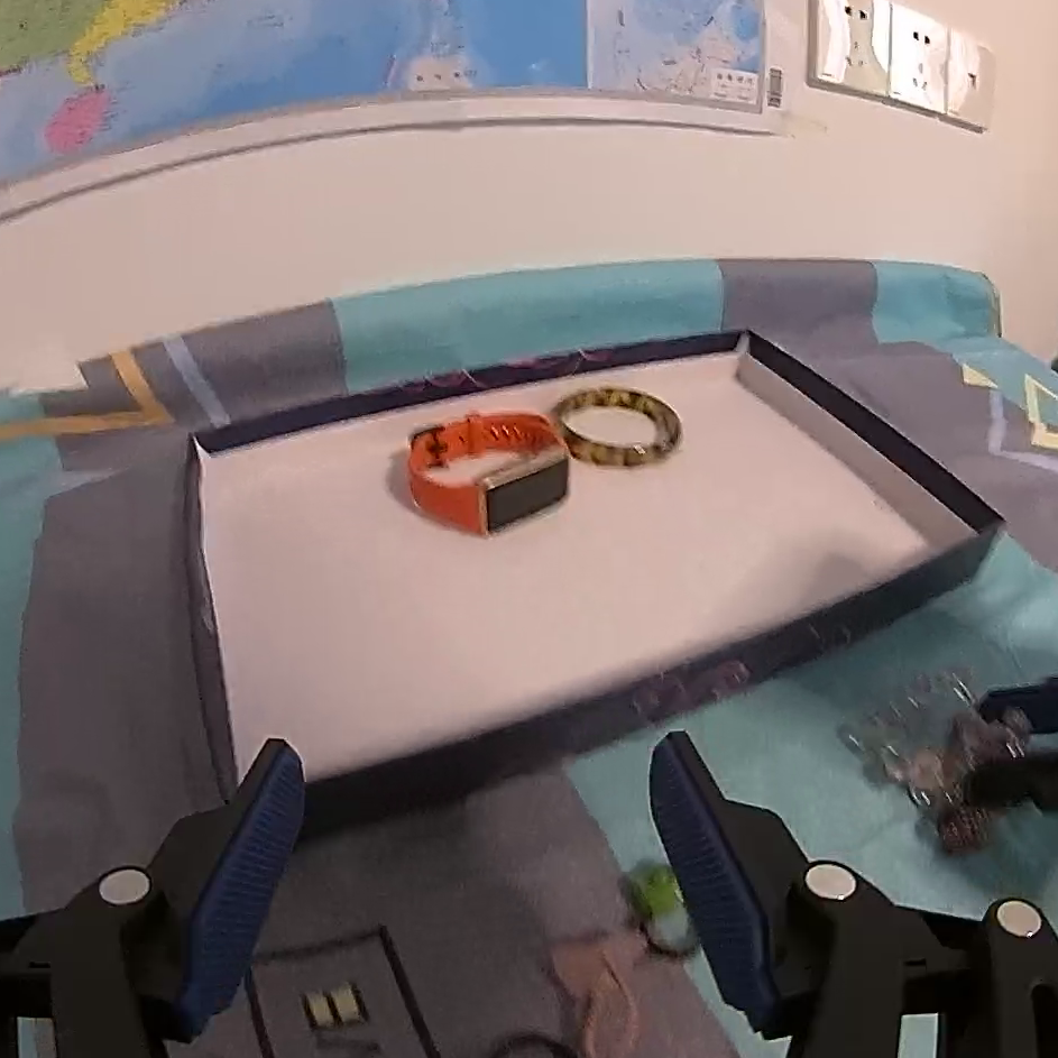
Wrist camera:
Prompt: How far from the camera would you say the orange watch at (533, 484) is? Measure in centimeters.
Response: Approximately 26.1 centimeters.

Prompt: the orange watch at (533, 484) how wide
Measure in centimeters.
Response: Approximately 6.3 centimeters.

